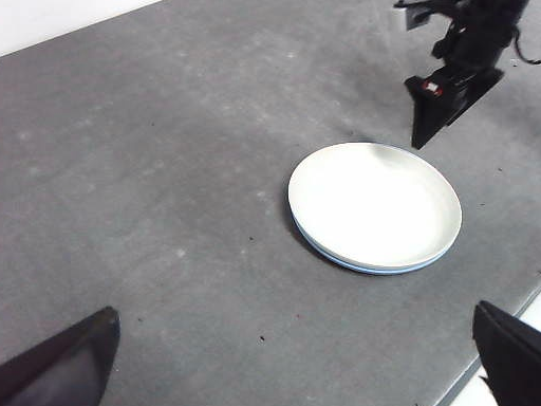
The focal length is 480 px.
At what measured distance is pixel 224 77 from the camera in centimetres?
74.7

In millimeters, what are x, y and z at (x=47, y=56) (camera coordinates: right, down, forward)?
(-347, -229, 774)

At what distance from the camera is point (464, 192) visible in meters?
0.60

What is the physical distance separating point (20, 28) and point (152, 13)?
0.21 meters

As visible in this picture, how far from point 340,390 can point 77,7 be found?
0.72 meters

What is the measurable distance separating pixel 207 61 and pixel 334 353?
510 mm

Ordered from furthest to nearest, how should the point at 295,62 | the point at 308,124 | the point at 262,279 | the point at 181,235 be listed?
1. the point at 295,62
2. the point at 308,124
3. the point at 181,235
4. the point at 262,279

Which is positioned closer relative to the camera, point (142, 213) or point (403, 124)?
point (142, 213)

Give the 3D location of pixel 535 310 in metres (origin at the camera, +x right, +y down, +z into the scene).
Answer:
(0.278, 0.113, 0.492)

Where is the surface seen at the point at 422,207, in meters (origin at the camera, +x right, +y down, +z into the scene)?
(0.182, 0.006, 0.568)

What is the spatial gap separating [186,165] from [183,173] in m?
0.01

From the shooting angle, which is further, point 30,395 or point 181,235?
point 181,235

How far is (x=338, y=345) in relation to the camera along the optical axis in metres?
0.47

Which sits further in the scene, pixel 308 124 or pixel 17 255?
pixel 308 124

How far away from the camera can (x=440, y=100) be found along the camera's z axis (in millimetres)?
519

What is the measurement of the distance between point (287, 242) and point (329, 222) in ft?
0.18

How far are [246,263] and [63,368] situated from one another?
16.94 inches

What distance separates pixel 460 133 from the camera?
66.9 cm

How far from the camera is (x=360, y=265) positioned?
0.51 meters

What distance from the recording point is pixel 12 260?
0.53 metres

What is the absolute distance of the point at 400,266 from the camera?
50.7cm

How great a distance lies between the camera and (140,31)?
2.705 ft

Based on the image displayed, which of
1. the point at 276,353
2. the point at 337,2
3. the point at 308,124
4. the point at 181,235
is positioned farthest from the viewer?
the point at 337,2
